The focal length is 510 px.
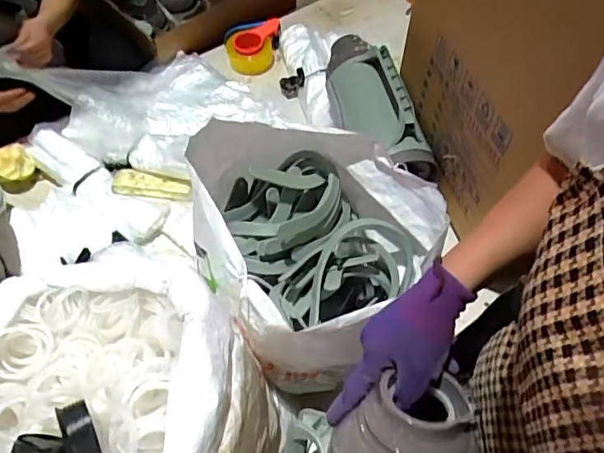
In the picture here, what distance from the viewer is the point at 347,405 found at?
50.6 centimetres

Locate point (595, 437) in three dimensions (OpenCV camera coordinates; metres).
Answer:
(0.154, 0.111, 0.270)

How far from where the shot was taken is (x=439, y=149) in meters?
1.037

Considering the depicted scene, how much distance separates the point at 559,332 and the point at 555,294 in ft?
0.074

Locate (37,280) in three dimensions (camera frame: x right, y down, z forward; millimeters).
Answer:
(-377, 77, 732)

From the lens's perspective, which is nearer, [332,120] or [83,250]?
[83,250]

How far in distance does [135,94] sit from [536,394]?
1.150m

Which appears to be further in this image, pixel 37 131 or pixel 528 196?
pixel 37 131

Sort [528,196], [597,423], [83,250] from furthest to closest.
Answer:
[83,250]
[528,196]
[597,423]

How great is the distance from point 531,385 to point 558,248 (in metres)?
0.093

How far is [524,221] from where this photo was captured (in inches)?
18.57

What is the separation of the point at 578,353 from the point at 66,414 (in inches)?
20.42

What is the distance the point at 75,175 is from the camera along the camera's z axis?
3.869 ft

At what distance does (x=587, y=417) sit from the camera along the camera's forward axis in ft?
0.902

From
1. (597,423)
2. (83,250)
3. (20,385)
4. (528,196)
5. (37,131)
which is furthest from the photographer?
(37,131)

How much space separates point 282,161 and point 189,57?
0.586m

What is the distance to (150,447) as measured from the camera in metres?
0.619

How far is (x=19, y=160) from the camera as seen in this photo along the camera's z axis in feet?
3.761

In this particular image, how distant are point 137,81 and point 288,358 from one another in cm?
85.6

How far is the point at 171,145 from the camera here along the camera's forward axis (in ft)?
3.810

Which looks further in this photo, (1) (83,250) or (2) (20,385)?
(1) (83,250)

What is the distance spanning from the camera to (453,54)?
2.890 ft

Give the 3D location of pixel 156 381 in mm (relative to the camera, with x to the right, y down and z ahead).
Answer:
(-175, 187, 618)
